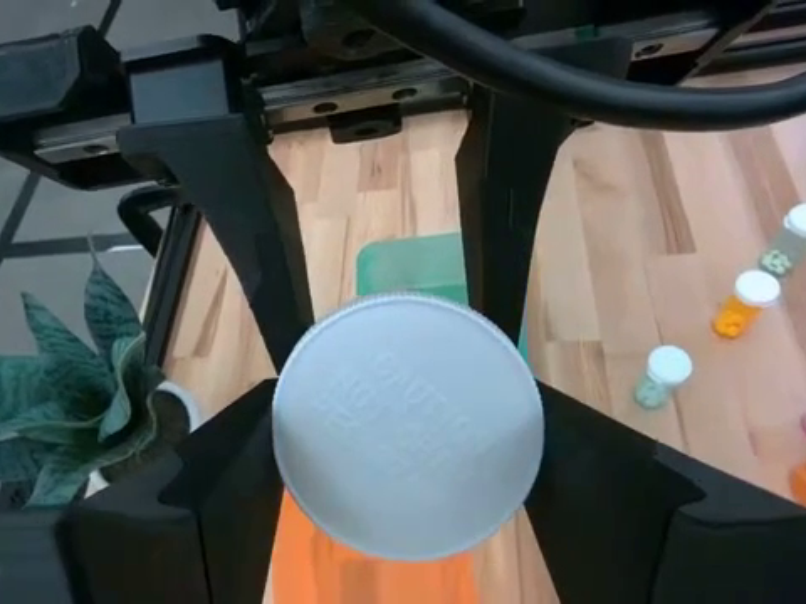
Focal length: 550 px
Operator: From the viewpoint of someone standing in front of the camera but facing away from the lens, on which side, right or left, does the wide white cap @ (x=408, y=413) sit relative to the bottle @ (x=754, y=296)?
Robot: left
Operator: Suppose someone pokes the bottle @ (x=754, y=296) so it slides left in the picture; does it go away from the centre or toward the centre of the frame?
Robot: toward the centre
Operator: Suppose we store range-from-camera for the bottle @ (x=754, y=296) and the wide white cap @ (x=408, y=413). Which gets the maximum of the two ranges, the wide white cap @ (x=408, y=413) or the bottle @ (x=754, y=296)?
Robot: the bottle
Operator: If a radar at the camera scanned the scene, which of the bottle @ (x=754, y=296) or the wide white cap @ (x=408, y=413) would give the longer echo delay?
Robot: the bottle
